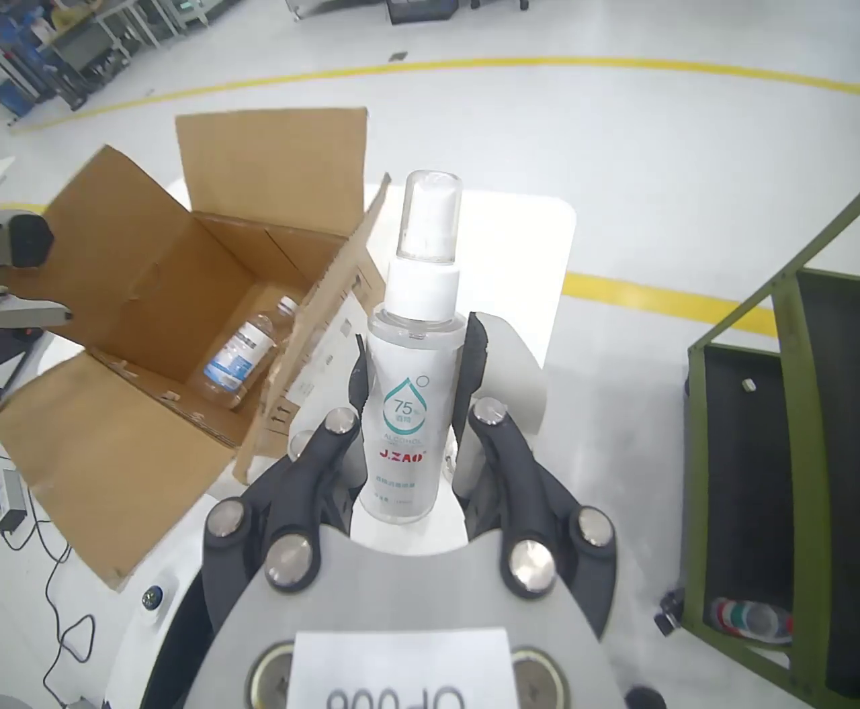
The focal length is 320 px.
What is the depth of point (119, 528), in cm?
23.4
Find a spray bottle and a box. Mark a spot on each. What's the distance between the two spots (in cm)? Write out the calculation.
Spray bottle: pixel (416, 333), depth ≈ 10.9 cm
Box: pixel (111, 439), depth ≈ 29.1 cm
Gap in the image plane ≈ 29.7 cm
Depth gap = 29.1 - 10.9 = 18.2 cm
Distance = √(gap in the image plane² + depth gap²) = √(29.7² + 18.2²) = 34.8 cm
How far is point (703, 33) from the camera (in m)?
1.522
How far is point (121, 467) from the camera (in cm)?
27.0
